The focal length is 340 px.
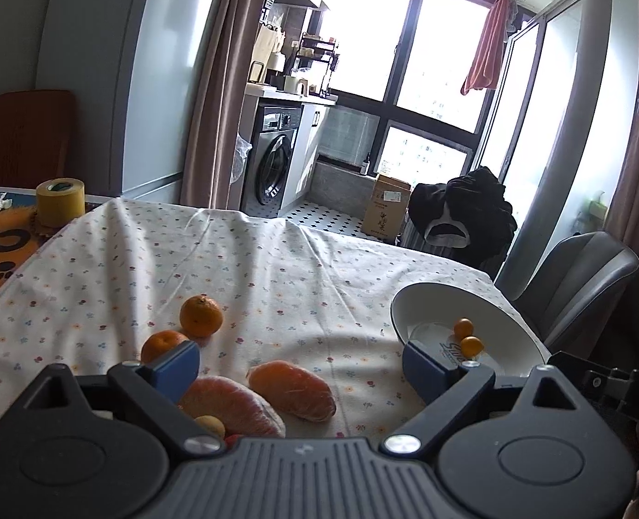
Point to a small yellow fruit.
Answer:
(212, 426)

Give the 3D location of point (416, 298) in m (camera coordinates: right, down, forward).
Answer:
(0.118, 0.047, 0.404)

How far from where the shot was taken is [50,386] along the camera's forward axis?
0.224 feet

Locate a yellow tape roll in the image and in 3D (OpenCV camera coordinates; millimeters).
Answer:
(60,203), at (-357, -80, 371)

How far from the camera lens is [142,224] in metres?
0.447

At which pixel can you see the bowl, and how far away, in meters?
(426, 302), 0.412 meters

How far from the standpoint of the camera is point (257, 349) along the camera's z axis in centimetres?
30.4

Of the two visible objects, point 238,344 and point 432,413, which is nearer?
point 432,413

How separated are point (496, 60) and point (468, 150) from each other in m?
0.981

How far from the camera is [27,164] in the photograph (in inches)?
27.46

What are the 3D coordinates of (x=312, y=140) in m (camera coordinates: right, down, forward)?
(-0.049, -0.913, 2.514)

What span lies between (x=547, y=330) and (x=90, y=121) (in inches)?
65.47

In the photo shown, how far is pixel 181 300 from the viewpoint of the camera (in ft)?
1.093

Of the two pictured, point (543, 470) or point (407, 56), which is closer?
point (543, 470)

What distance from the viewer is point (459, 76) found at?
2.318 meters

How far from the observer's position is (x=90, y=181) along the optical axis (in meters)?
0.860

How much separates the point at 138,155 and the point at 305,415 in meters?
0.941

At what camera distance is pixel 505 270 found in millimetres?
1313

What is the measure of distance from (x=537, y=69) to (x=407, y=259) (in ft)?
6.003

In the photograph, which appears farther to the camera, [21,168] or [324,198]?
[324,198]
